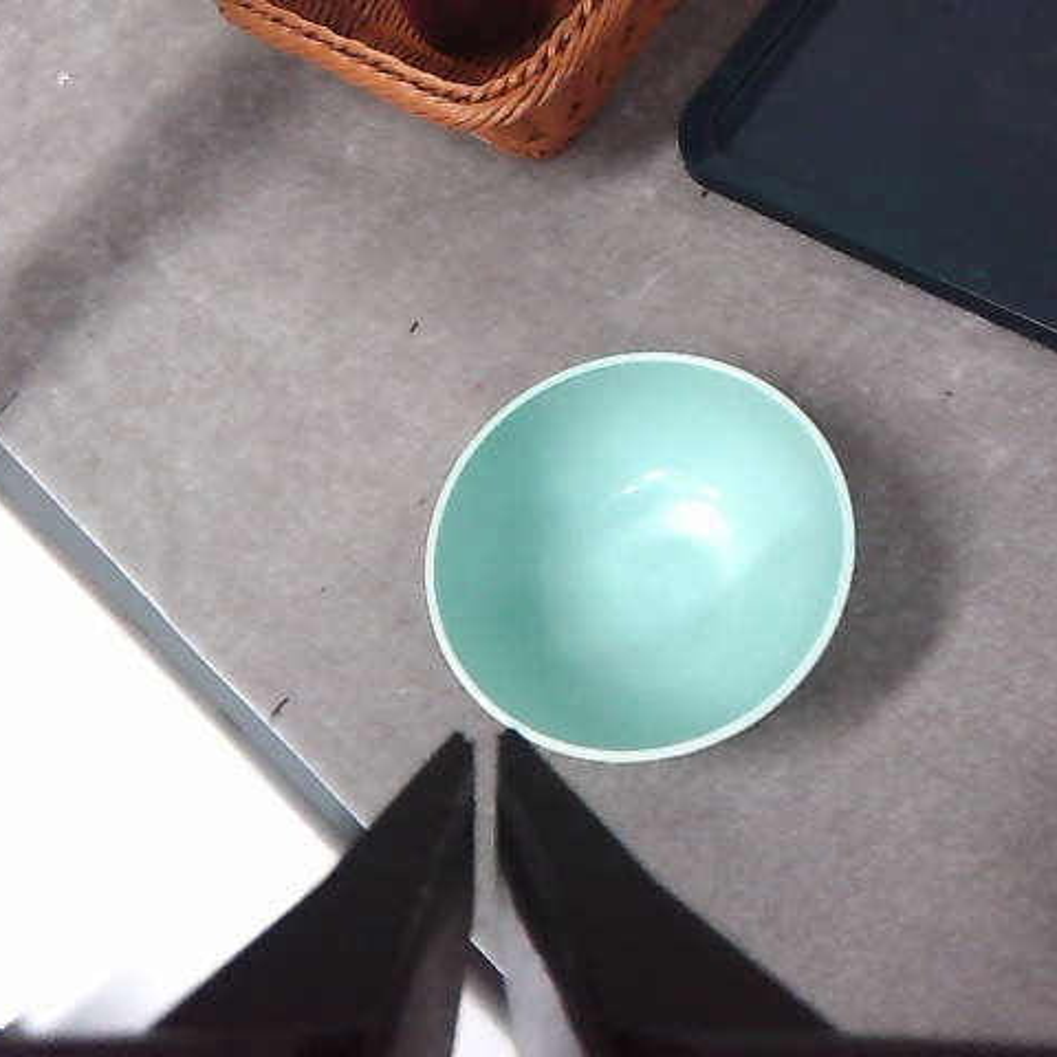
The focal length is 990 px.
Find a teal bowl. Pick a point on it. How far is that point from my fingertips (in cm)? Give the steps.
Where the fingertips would meet: pixel (487, 763), depth ≈ 12.3 cm
Teal bowl: pixel (641, 534), depth ≈ 33.1 cm
Ahead = object depth - fingertip depth = 33.1 - 12.3 = 20.8 cm
Right of the fingertips ≈ 5.3 cm
Down from the fingertips ≈ -2.7 cm
Distance = sqrt(ahead^2 + right^2 + down^2) = sqrt(20.8^2 + 5.3^2 + (-2.7)^2) = 21.6 cm
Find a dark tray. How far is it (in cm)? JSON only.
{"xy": [974, 144], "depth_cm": 33.6}
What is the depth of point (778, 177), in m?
0.359
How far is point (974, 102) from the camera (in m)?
0.341
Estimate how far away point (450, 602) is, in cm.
29.4
